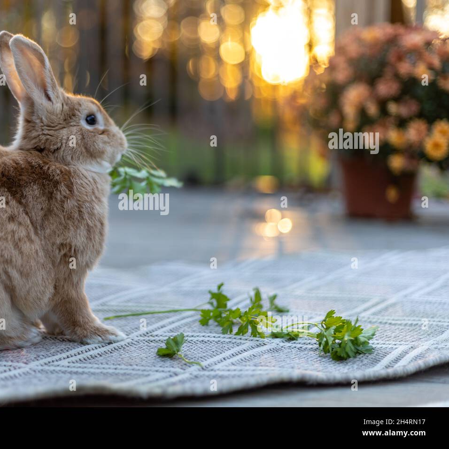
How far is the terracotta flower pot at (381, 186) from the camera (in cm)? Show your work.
Opposite edges: (341, 185), (416, 185)
Real size ≈ 12.9 cm
Size in pixels = 416 − 341 = 75 px
Focal length ≈ 1760 px
Depth = focal length × real size / size in pixels = 1760 × 12.9 / 75 = 302.7 cm
